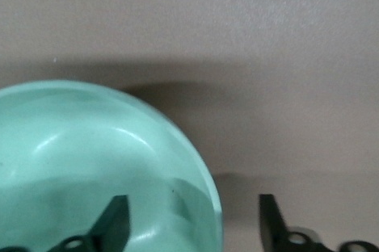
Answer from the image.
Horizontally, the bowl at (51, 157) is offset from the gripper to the left.
